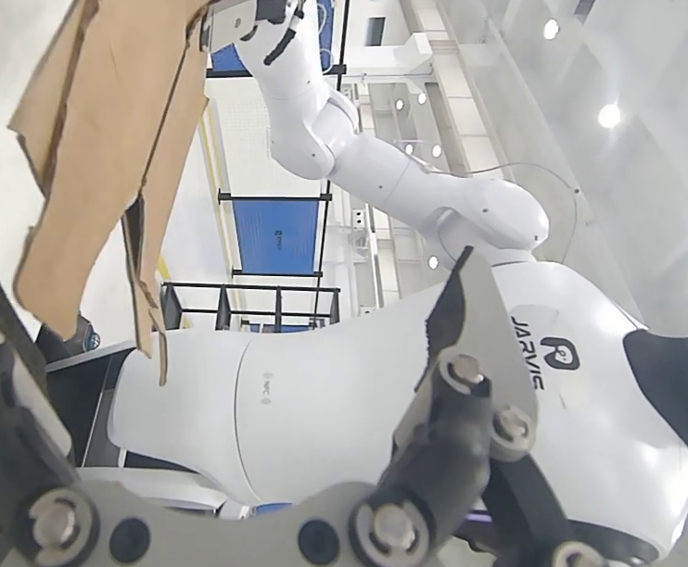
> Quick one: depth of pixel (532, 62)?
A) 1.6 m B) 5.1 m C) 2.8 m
B) 5.1 m
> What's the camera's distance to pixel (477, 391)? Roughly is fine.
0.1 m
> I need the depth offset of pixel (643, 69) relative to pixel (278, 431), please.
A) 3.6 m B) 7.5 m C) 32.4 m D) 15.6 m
A) 3.6 m
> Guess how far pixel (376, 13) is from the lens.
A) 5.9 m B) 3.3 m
A) 5.9 m
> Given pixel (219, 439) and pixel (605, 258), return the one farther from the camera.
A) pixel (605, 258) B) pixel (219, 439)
A) pixel (605, 258)
